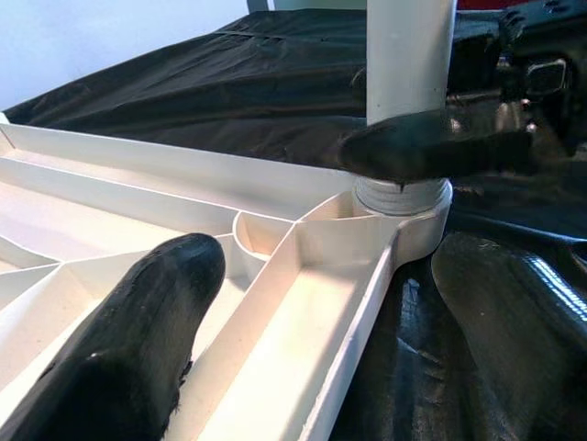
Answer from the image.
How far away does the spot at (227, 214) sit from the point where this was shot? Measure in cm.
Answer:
Maybe 21.2 centimeters.
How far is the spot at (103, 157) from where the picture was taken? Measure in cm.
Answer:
Looks like 32.0 centimeters.
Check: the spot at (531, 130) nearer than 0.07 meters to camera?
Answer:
No.
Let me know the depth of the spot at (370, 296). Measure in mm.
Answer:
151 millimeters or so.
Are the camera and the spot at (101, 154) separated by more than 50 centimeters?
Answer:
No.
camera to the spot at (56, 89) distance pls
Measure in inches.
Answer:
21.4 inches from the camera.
